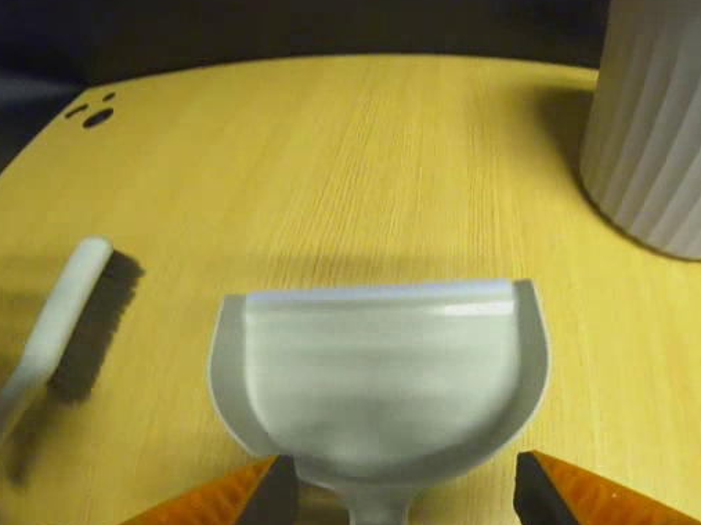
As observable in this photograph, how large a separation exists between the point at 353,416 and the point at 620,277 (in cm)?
22.2

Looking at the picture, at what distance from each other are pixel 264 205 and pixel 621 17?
1.060 ft

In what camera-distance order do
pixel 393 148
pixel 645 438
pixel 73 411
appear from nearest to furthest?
pixel 645 438 < pixel 73 411 < pixel 393 148

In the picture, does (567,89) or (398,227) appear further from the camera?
(567,89)

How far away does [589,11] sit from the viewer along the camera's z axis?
1.195 feet

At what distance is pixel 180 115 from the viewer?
498mm

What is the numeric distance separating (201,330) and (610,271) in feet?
1.00

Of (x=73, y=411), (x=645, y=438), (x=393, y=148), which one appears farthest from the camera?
(x=393, y=148)

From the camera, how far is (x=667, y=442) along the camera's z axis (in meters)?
0.20

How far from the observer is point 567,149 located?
0.38m

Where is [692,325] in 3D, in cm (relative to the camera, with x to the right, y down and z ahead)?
(24.8, 5.1, 25.0)

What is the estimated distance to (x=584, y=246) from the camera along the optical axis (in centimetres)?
30.6

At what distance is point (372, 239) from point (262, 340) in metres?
0.12

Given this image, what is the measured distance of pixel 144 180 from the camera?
0.43 metres

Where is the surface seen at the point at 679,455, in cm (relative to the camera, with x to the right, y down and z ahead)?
(20.3, 13.8, 19.6)

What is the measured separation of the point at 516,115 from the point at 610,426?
1.168 feet

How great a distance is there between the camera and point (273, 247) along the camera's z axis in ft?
1.13

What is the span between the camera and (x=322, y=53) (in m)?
0.52

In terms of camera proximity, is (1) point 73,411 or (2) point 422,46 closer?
(1) point 73,411

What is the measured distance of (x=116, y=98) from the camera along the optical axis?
56.7 centimetres

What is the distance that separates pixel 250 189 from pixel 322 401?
23.4 centimetres

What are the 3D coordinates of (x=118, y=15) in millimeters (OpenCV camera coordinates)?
(-307, -353, 421)

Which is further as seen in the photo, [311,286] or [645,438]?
[311,286]
